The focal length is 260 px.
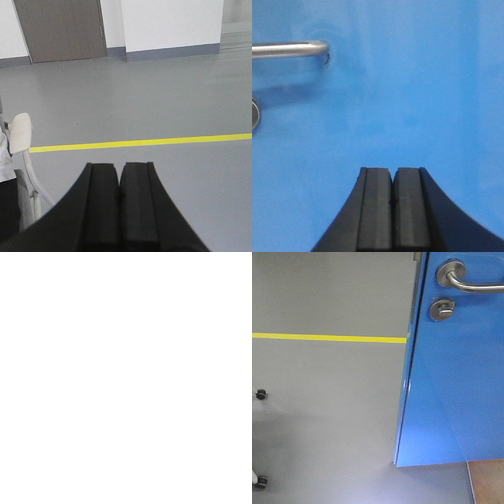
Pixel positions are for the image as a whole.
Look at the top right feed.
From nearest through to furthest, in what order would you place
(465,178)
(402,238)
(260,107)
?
(402,238) < (260,107) < (465,178)

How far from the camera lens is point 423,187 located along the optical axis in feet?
0.335

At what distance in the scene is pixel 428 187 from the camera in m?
0.101

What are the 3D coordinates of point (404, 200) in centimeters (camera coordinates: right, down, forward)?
(1.0, 2.7, 9.6)

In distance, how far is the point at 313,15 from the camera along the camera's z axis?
35.9 cm

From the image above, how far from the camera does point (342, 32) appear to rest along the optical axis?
14.50 inches

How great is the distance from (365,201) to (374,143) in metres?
0.326

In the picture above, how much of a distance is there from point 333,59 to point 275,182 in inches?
8.40

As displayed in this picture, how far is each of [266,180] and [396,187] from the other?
14.70 inches

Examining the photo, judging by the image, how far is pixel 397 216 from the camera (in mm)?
89

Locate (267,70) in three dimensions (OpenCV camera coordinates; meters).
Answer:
(-0.154, -0.077, 0.376)

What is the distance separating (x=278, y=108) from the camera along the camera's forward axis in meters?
0.392

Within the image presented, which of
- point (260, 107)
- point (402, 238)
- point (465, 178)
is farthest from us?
point (465, 178)

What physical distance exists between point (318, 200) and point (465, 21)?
36.3 cm

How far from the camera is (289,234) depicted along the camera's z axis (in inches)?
17.96

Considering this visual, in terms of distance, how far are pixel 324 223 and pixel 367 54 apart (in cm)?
28.8

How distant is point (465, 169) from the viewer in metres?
0.453

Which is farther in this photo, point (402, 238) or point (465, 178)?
point (465, 178)

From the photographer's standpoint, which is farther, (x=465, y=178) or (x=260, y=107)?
(x=465, y=178)

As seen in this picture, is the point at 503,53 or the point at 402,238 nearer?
the point at 402,238

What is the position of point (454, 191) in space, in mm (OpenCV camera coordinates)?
(137, 117, 466)

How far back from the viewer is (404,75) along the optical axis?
0.394m

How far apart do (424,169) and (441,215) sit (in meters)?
0.035
